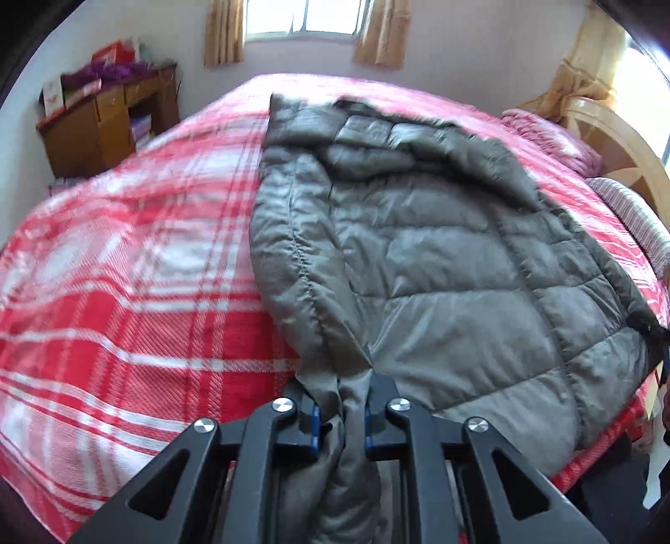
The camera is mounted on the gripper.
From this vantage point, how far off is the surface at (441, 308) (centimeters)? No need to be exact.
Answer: 17 cm from the camera.
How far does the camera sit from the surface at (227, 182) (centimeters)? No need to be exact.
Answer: The camera is 26 cm from the surface at (227, 182).
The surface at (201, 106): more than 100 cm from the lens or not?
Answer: yes
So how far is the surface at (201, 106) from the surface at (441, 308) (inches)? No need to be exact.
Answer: 101 in or so.
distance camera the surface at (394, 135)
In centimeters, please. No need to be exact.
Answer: 27 cm from the camera.
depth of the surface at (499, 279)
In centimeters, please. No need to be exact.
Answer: The surface at (499, 279) sits about 19 cm away.
